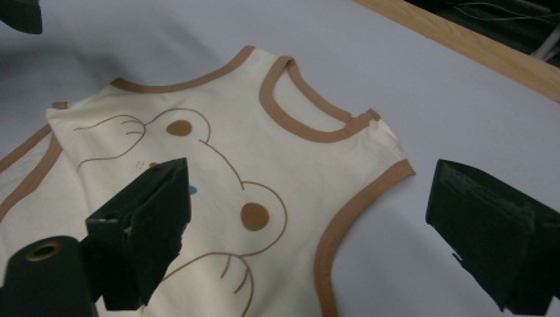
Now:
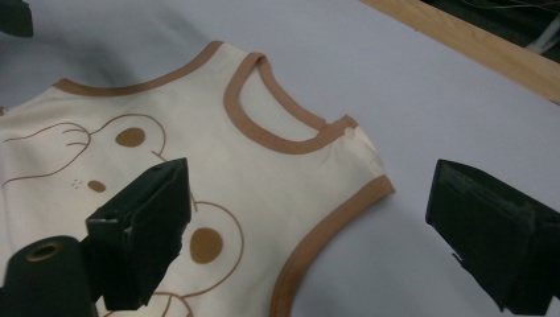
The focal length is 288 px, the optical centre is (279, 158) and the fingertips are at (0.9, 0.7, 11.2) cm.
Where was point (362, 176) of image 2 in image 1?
[386, 159]
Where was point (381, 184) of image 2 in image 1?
[403, 167]
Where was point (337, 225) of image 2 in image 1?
[367, 200]
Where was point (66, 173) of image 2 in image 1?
[129, 156]
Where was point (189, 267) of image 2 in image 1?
[243, 233]
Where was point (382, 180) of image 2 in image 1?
[404, 163]
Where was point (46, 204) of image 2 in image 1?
[117, 180]
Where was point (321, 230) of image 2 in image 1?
[353, 205]
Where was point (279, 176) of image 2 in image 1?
[313, 160]
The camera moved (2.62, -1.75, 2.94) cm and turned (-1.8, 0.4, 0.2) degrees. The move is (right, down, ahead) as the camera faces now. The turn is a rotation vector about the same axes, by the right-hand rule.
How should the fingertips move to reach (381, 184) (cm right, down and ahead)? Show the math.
In image 1: (403, 167)
Lens distortion: small
With the camera's turn undone = (403, 167) rotated by (1.8, -0.4, -0.2) degrees = (401, 158)
Disparity in y = 158 − 184 = -26 px
Pixels from centre = 158 − 158 = 0 px
Depth = (focal length × move down − pixels from centre × move ahead) ÷ disparity = (288 × (-1.75) − 0 × 2.94) ÷ (-26) = (-504 − 0) ÷ (-26) = -504 ÷ (-26) = 19.4 cm
Right of the camera = (x − centre x) × depth ÷ focal length = (381 − 279) × 19.4 ÷ 288 = 6.9 cm
Down from the camera = (y − centre y) × depth ÷ focal length = (184 − 158) × 19.4 ÷ 288 = 1.8 cm
From the fingertips = (right, down, depth) − fingertips = (6.9, 1.8, 19.4) − (0.9, 0.7, 11.2) = (6.0, 1.1, 8.2) cm
If I closed now, would that point be between the fingertips? no
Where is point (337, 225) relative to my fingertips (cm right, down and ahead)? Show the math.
In image 1: (367, 200)
Lens distortion: small
With the camera's turn undone = (367, 200) rotated by (1.8, -0.4, -0.2) degrees = (365, 190)
Disparity in y = 190 − 225 = -35 px
Pixels from centre = 190 − 158 = 32 px
Depth = (focal length × move down − pixels from centre × move ahead) ÷ disparity = (288 × (-1.75) − 32 × 2.94) ÷ (-35) = (-504 − 94.08) ÷ (-35) = -598.08 ÷ (-35) = 17.1 cm
Right of the camera = (x − centre x) × depth ÷ focal length = (337 − 279) × 17.1 ÷ 288 = 3.4 cm
Down from the camera = (y − centre y) × depth ÷ focal length = (225 − 158) × 17.1 ÷ 288 = 4.0 cm
From the fingertips = (right, down, depth) − fingertips = (3.4, 4.0, 17.1) − (0.9, 0.7, 11.2) = (2.5, 3.3, 5.9) cm
If I closed now, would that point be between the fingertips? no
